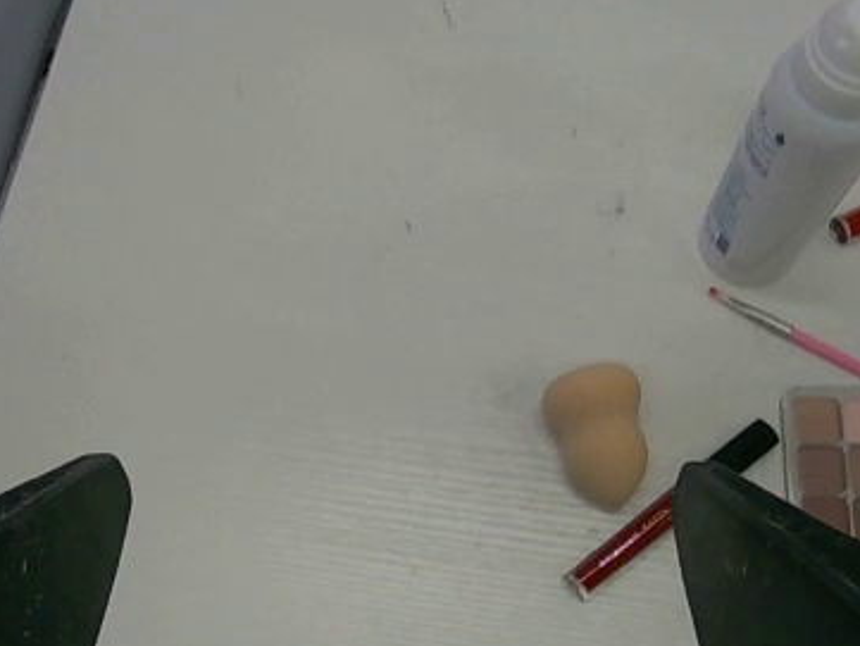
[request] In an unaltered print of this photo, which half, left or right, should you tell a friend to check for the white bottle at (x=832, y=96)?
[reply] right
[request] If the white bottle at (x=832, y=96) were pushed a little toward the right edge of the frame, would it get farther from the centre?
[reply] yes
